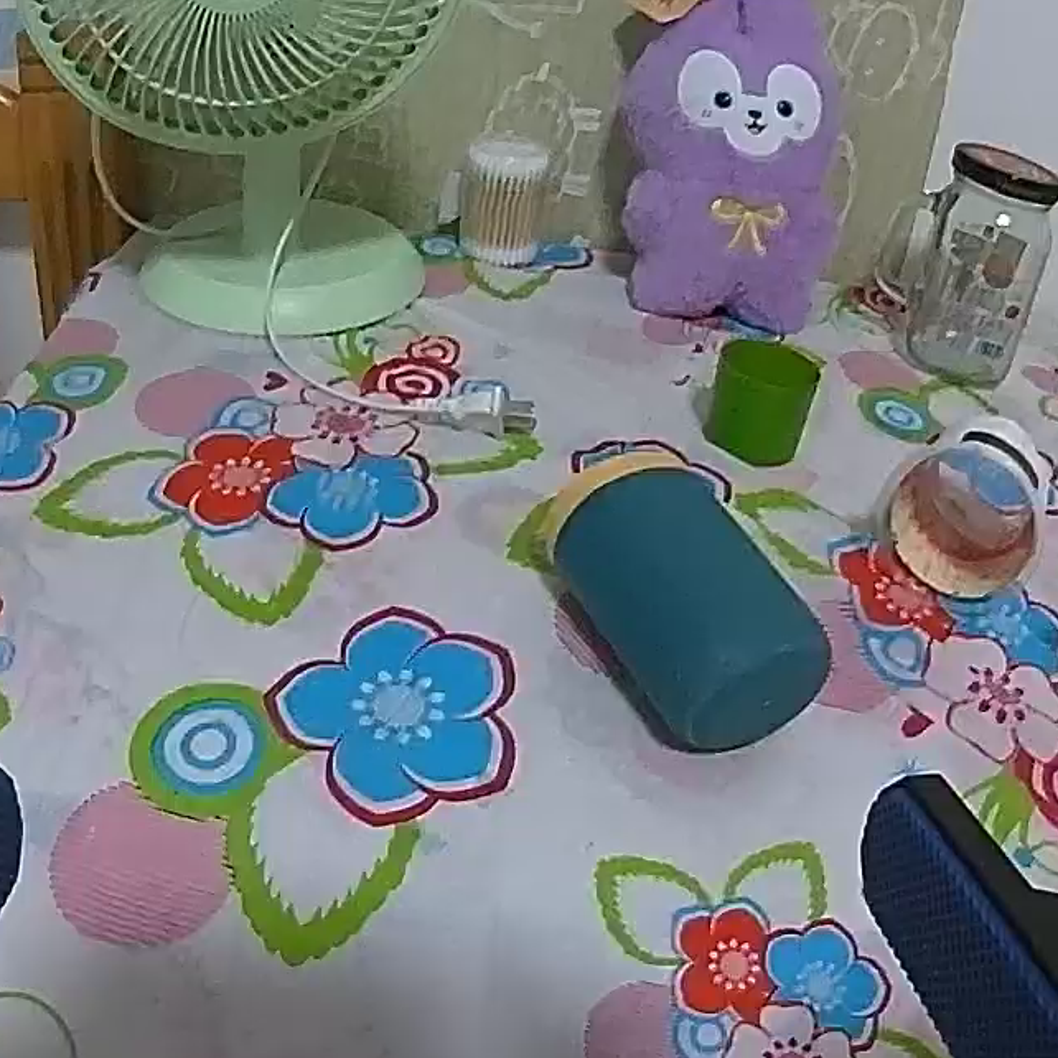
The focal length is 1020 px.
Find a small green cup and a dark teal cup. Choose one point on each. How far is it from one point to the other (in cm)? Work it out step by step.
Small green cup: at (758, 401), depth ≈ 47.1 cm
Dark teal cup: at (722, 653), depth ≈ 31.5 cm
Gap in the image plane ≈ 11.3 cm
Depth gap = 47.1 - 31.5 = 15.6 cm
Distance = √(gap in the image plane² + depth gap²) = √(11.3² + 15.6²) = 19.3 cm
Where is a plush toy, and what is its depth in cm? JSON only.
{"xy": [732, 96], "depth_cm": 56.6}
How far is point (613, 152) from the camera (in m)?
0.67
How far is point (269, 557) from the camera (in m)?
0.41
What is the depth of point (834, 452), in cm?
50.5
